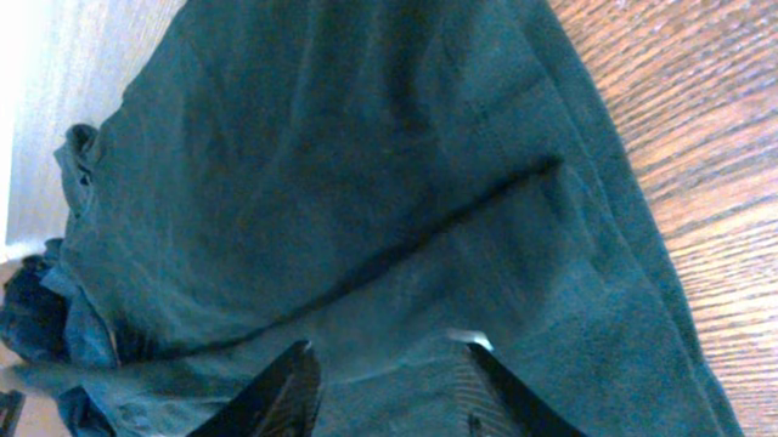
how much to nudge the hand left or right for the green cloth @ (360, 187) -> left: 1.1 cm
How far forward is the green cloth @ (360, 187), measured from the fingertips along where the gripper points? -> about 8.4 cm
